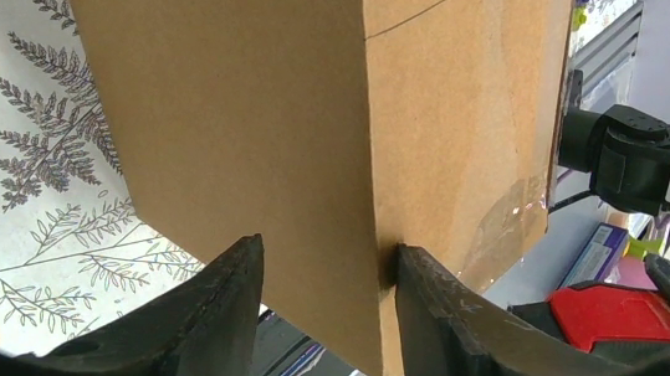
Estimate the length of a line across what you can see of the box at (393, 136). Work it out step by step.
Real span ≈ 18.3 cm
Edge pixels: (113, 136), (556, 136)
Span in the image = 556 - 113 = 443 px
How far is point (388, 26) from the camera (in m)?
0.116
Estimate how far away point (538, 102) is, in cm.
18.6
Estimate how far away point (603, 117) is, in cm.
51.4
